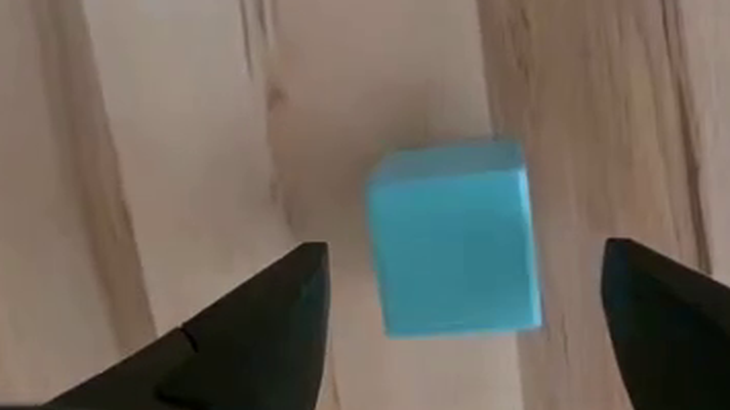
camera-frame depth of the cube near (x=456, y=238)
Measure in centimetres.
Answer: Around 11.9 centimetres.
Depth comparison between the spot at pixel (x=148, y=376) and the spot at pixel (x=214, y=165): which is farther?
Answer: the spot at pixel (x=214, y=165)
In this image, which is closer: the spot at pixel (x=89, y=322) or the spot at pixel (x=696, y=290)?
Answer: The spot at pixel (x=696, y=290) is closest.
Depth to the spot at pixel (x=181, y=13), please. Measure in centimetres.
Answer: It's about 14.6 centimetres away.
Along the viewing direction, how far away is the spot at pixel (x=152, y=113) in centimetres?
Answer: Roughly 15.4 centimetres from the viewpoint.
